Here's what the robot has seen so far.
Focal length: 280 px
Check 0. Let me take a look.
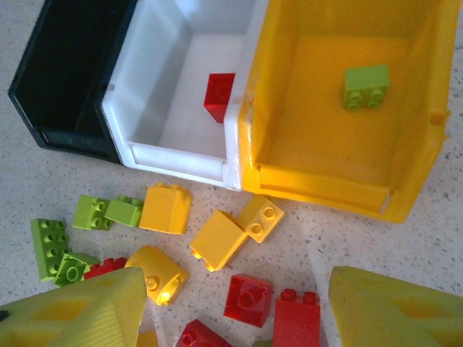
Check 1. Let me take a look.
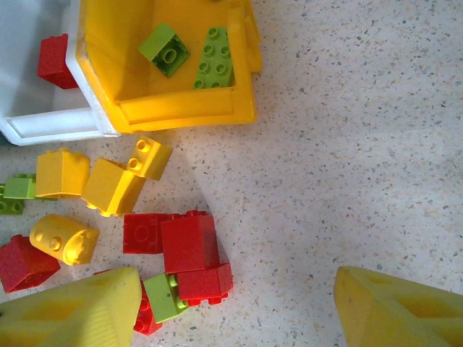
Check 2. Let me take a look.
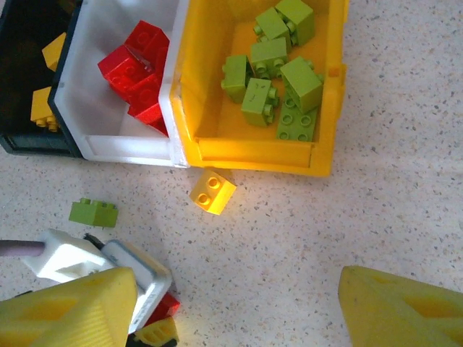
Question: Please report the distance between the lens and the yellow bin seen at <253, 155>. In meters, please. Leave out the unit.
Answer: 0.226

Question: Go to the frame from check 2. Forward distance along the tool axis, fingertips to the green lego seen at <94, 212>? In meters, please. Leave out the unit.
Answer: 0.159

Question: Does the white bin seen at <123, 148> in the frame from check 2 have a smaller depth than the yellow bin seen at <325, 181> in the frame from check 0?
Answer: no

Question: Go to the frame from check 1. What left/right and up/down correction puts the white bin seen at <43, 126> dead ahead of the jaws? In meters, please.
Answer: left by 0.173 and up by 0.000

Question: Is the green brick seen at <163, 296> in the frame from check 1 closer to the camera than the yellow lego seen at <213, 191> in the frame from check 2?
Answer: yes

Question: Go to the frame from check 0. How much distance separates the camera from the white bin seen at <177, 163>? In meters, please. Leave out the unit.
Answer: 0.247

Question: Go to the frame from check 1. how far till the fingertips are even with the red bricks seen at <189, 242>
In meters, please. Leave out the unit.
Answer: 0.093

